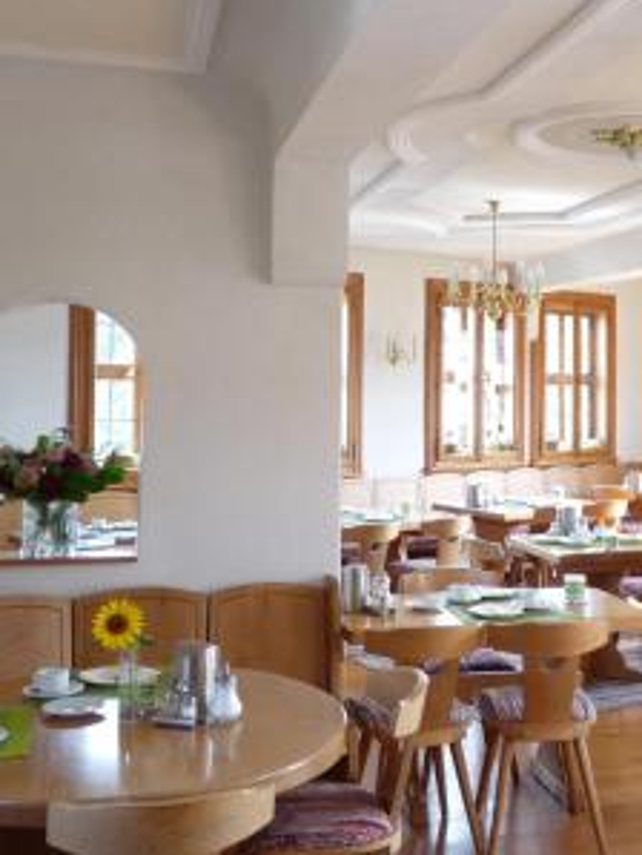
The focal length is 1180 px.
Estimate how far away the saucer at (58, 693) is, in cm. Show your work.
Opposite edges: (22, 694), (84, 689)
True span ≈ 19.0 cm
Apparent span = √((84 − 22)² + (694 − 689)²) = 62 px
Depth = focal length × true span ÷ apparent span = 1180 × 19.0 ÷ 62 = 361.6 cm
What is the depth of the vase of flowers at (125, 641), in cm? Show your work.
Opposite edges: (125, 597), (125, 711)
True span ≈ 32.4 cm
Apparent span = 711 − 597 = 114 px
Depth = focal length × true span ÷ apparent span = 1180 × 32.4 ÷ 114 = 335.4 cm
